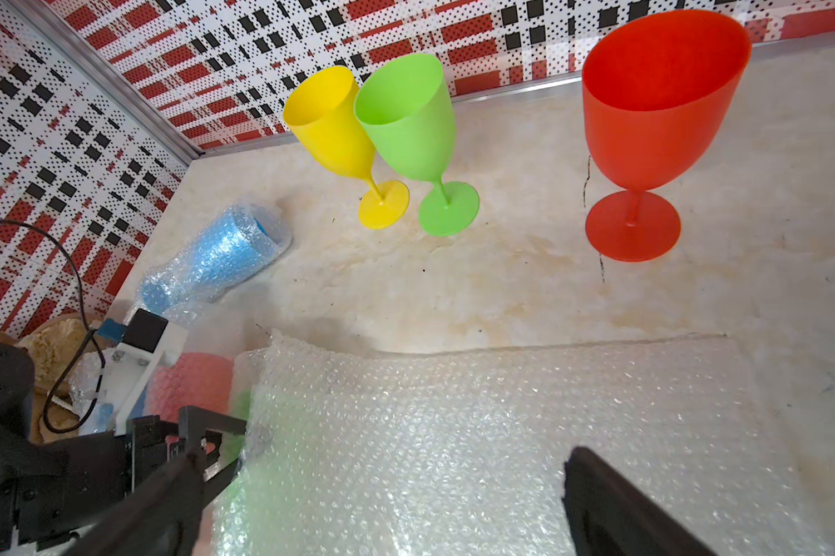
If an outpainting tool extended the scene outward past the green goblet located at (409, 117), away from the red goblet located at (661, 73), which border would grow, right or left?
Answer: Left
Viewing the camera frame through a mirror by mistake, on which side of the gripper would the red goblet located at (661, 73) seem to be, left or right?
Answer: Left
